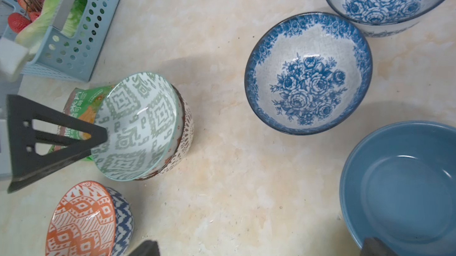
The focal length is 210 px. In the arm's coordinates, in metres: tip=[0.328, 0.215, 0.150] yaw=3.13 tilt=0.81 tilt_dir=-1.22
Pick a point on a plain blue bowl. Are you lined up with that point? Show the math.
Plain blue bowl: pixel (436, 206)
Where the gripper would land if it went straight down: (303, 209)
Offset right in the image ≈ 0.114 m
Offset up in the image ≈ 0.007 m
Image right, in the arm's axes = (cos(yaw), sin(yaw)) = (cos(3.13), sin(3.13)) = (-1.000, 0.012)
Image up, in the arm's axes = (-sin(yaw), cos(yaw)) = (-0.012, -1.000)
Move = offset right × image right + offset up × image up = 0.114 × (-1.000, 0.012) + 0.007 × (-0.012, -1.000) = (-0.114, -0.006) m
New position = tip + move = (0.328, 0.215) + (-0.114, -0.006) = (0.214, 0.209) m
Distance to move = √((-0.114)² + (-0.006)²) = 0.114 m
Lined up (within 0.02 m)? 0.114 ≥ 0.02, so no
